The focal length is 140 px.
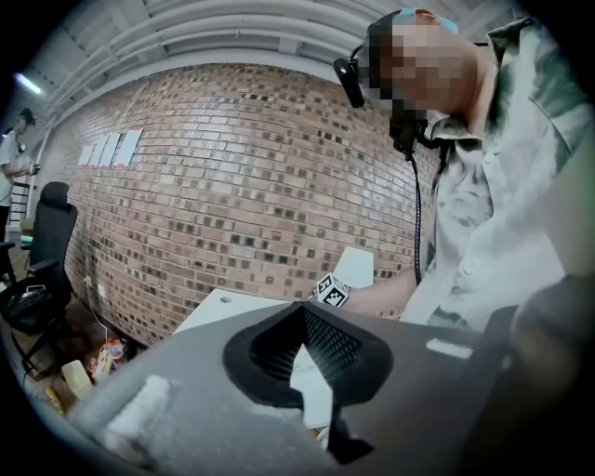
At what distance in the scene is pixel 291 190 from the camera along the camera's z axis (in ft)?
2.262

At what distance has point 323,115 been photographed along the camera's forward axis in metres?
0.709

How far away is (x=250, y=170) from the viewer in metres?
0.653

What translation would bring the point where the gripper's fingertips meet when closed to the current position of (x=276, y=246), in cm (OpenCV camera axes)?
(-10.3, 0.2, 57.4)

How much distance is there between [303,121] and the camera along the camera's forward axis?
68.9 centimetres

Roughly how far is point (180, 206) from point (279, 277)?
0.627 m

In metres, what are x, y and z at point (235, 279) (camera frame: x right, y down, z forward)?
(-0.301, 0.219, 0.655)

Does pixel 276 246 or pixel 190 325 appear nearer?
pixel 190 325

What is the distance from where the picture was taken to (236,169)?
641 mm

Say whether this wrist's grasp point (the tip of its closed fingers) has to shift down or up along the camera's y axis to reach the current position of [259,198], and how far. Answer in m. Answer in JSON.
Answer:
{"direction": "up", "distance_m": 0.235}

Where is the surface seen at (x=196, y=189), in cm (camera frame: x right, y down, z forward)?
(-50.3, -23.6, 60.8)

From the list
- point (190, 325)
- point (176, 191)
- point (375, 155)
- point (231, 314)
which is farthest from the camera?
point (375, 155)

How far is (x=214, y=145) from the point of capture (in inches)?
24.13

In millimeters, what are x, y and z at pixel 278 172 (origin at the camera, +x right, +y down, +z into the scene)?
(-89, -321, 676)

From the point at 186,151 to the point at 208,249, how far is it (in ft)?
1.841

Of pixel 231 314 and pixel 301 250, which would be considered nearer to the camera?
pixel 231 314

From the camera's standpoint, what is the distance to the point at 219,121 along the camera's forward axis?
60.8 cm

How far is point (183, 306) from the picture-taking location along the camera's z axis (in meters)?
0.604

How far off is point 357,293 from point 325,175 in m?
0.606

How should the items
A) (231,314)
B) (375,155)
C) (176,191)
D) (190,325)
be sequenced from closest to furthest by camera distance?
(190,325) → (231,314) → (176,191) → (375,155)

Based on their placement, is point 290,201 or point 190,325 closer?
point 190,325

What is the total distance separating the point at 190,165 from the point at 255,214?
0.457 metres

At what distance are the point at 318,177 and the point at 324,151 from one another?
0.559ft

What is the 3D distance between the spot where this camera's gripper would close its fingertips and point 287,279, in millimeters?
613

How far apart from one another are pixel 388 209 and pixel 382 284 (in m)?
0.639

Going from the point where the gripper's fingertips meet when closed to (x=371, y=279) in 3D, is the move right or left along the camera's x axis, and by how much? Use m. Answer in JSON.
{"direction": "right", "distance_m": 0.352}

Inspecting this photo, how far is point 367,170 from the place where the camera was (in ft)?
2.504
